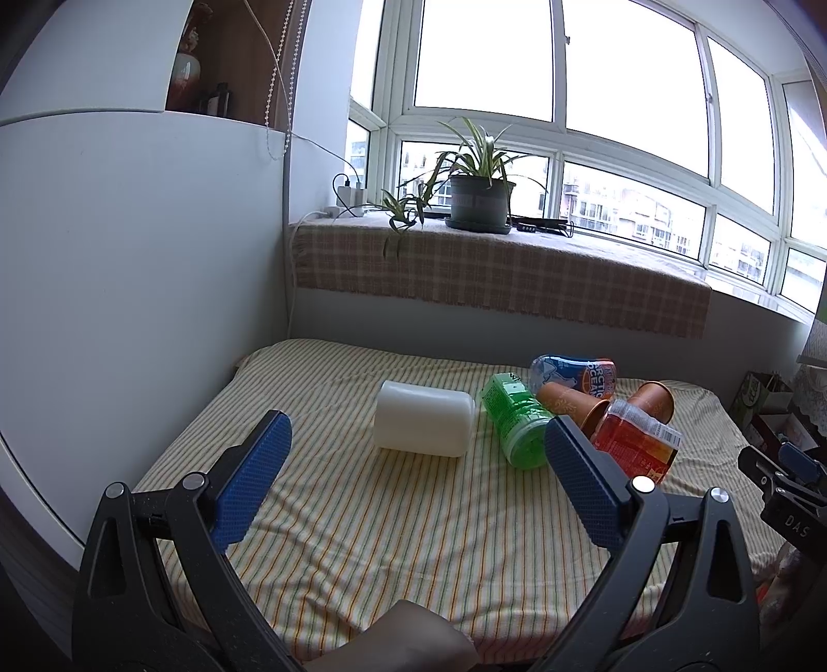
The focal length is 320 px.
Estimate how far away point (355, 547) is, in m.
0.214
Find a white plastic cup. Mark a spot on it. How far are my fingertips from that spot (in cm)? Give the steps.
Where the fingertips would meet: at (414, 411), depth ≈ 13.1 cm
White plastic cup: at (424, 423), depth ≈ 29.6 cm
Ahead = object depth - fingertip depth = 29.6 - 13.1 = 16.5 cm
Right of the fingertips ≈ 1.0 cm
Down from the fingertips ≈ 5.6 cm
Total distance = sqrt(ahead^2 + right^2 + down^2) = sqrt(16.5^2 + 1.0^2 + 5.6^2) = 17.5 cm
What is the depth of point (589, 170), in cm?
108.5
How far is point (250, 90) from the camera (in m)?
0.442
